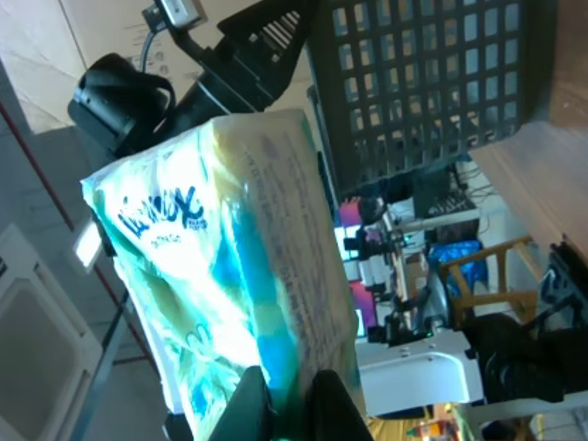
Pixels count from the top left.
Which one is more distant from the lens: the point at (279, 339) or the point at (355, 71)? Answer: The point at (355, 71).
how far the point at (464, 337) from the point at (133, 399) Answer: 4.079 m.
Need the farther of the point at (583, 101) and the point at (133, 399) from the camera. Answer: The point at (133, 399).
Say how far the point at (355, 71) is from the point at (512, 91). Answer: 0.193 m.
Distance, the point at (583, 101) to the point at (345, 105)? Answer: 0.247 m.
